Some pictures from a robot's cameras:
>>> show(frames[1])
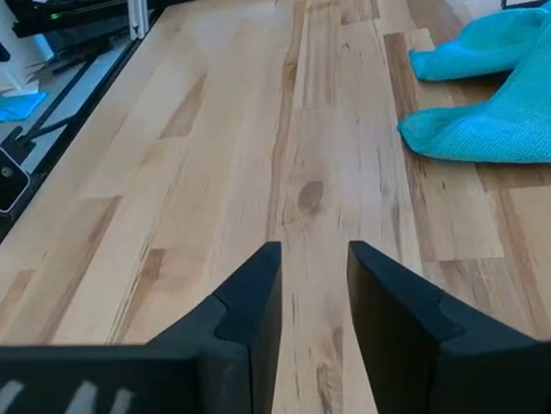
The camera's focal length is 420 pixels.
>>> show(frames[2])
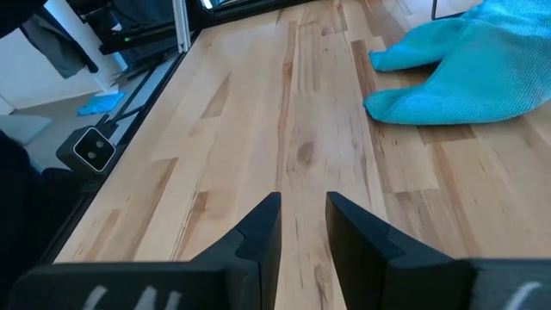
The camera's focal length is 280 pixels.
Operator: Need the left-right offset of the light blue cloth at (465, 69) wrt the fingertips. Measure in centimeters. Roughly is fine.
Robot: 17 centimetres right
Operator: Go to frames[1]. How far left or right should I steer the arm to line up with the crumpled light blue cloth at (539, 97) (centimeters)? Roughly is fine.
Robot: 16 centimetres right
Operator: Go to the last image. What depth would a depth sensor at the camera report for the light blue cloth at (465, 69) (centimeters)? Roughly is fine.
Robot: ~27 centimetres
